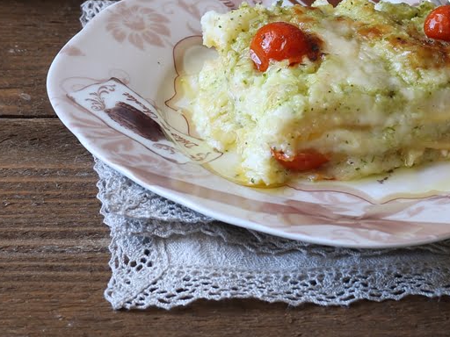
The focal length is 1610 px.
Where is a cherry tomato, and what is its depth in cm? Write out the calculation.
Position in the image: (281, 45)
Opposite edges: (250, 46), (317, 43)
Span in pixels = √((317 − 250)² + (46 − 43)²) = 67 px
Physical span ≈ 2.3 cm
Depth = focal length × physical span ÷ span in pixels = 1610 × 2.3 ÷ 67 = 55.3 cm
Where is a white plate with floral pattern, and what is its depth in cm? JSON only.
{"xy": [322, 213], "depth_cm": 51.3}
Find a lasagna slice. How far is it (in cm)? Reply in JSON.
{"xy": [352, 92], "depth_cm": 52.7}
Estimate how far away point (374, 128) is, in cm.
52.8
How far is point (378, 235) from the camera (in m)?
0.492
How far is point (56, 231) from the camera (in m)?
0.540
